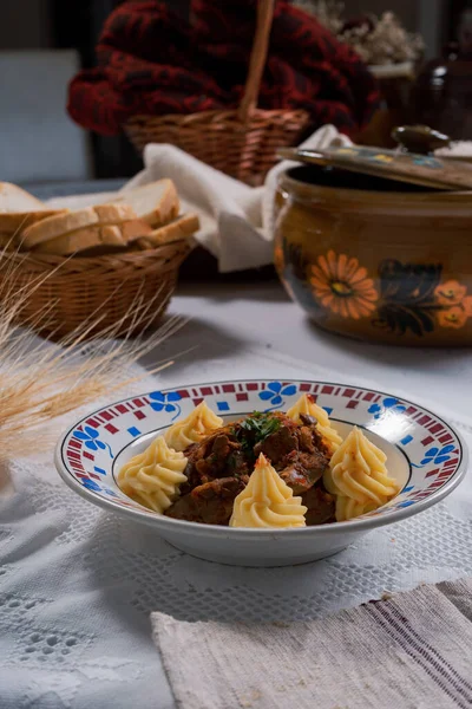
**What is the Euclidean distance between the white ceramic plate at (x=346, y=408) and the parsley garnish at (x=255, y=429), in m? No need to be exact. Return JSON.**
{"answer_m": 0.10}

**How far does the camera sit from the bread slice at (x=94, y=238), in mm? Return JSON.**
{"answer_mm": 1125}

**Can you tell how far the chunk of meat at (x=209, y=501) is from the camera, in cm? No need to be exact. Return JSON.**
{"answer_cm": 77}

